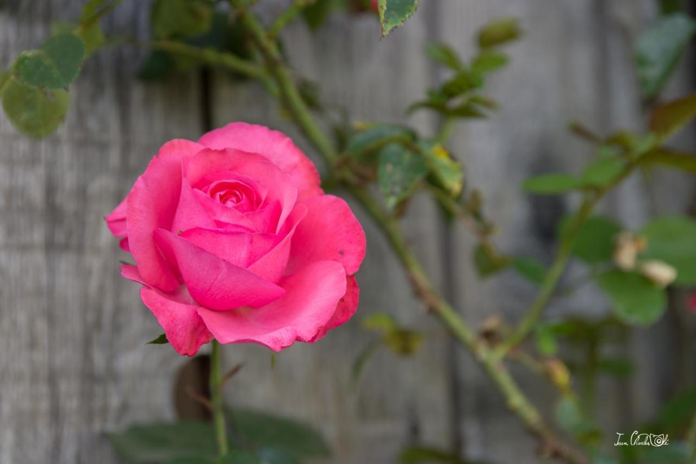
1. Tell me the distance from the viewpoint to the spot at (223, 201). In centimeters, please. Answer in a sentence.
Looking through the camera, the spot at (223, 201) is about 32.8 cm away.
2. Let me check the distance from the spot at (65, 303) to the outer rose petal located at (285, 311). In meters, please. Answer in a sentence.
In the real scene, the spot at (65, 303) and the outer rose petal located at (285, 311) are separated by 0.187 m, point to point.
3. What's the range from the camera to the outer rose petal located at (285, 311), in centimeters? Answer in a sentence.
From the viewpoint of this photo, the outer rose petal located at (285, 311) is 32.3 cm away.
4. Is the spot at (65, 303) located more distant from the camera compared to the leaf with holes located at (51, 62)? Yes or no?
Yes.
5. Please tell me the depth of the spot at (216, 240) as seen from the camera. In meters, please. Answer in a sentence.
The spot at (216, 240) lies at roughly 0.312 m from the camera.
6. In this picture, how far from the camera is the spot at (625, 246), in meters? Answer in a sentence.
The camera sees the spot at (625, 246) at a depth of 0.524 m.
